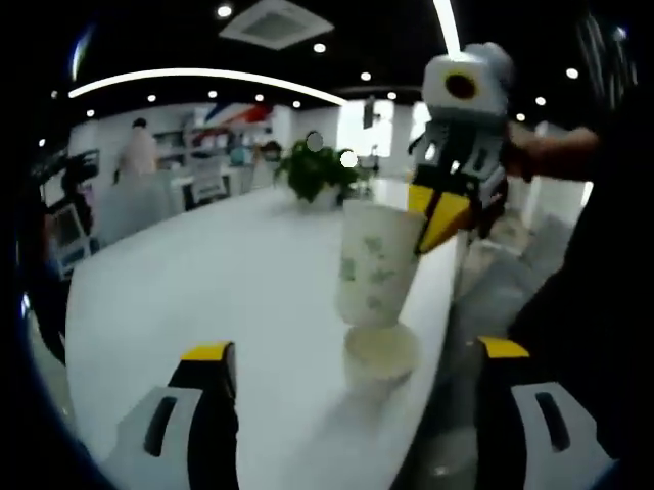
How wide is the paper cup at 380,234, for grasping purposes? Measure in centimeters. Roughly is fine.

5 cm.

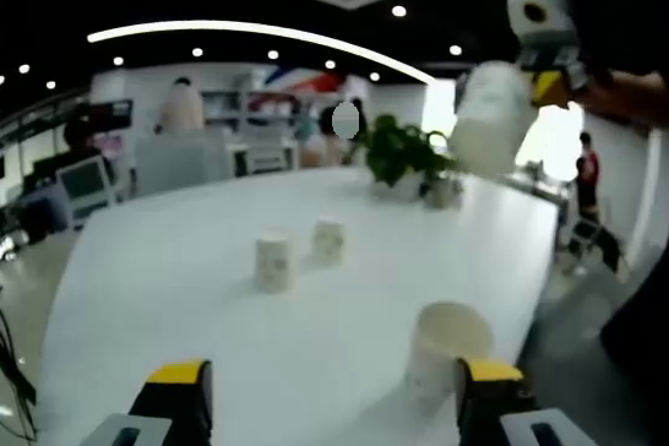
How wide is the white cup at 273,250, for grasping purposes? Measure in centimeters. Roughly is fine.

5 cm.

